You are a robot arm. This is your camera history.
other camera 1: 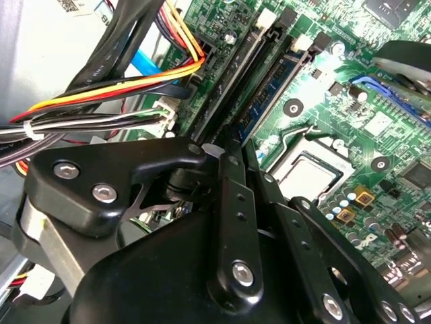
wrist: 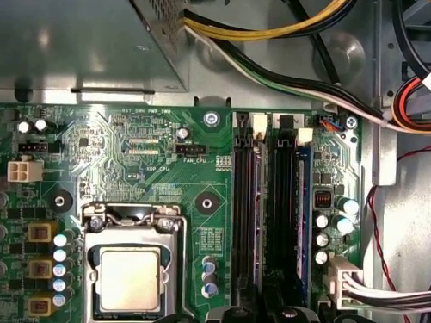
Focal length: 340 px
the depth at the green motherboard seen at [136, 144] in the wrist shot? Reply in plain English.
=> The green motherboard seen at [136, 144] in the wrist shot sits about 17.5 cm away.
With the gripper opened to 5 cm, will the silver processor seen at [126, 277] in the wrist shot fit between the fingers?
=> Yes
